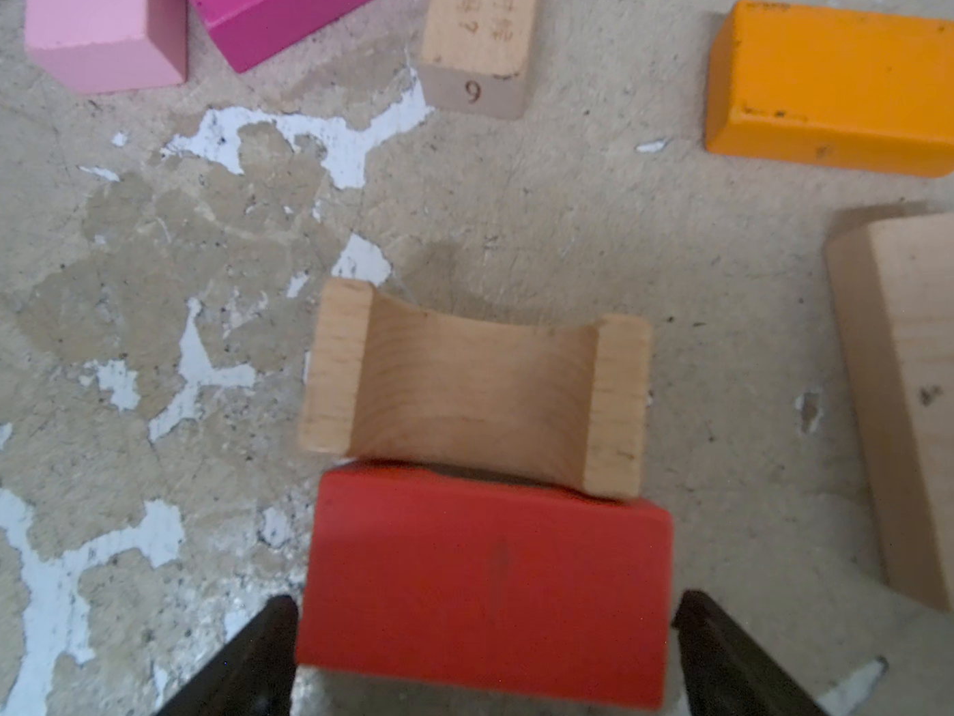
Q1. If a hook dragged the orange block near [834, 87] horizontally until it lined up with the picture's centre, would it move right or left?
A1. left

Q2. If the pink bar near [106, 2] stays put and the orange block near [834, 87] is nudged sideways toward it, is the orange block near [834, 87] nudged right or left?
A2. left

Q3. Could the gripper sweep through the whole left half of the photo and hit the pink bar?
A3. yes

